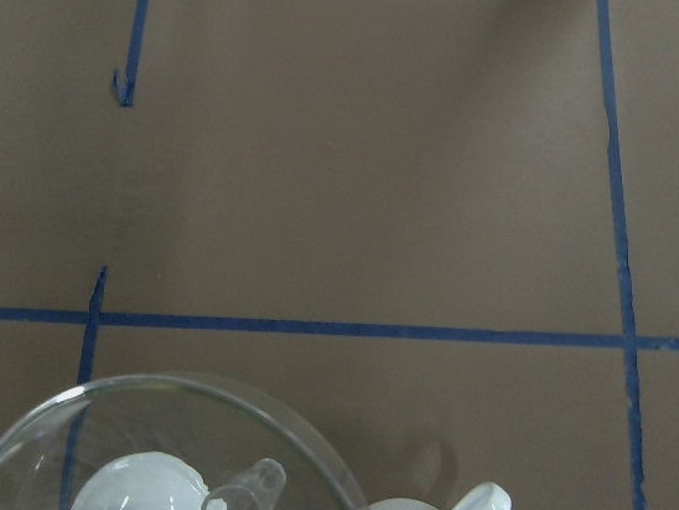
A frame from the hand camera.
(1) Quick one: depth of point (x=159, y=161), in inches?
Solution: 18.2 in.
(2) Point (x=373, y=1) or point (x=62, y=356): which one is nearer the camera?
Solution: Point (x=62, y=356).
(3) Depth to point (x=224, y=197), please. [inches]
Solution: 17.9 in.
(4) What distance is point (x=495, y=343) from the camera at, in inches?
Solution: 16.9 in.
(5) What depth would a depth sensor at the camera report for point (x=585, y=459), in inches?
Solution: 16.1 in.
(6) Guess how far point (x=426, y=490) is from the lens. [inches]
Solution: 15.9 in.
